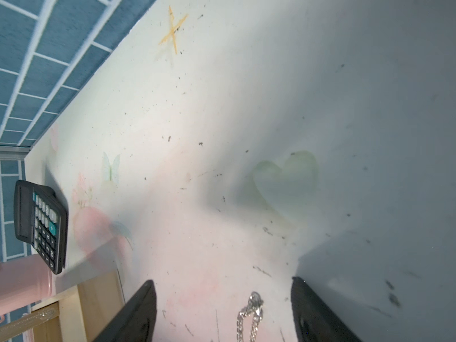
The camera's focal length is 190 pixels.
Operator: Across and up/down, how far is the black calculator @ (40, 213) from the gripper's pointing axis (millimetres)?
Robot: left: 314 mm and down: 114 mm
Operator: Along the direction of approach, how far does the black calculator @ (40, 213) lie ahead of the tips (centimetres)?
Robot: 20.9 cm
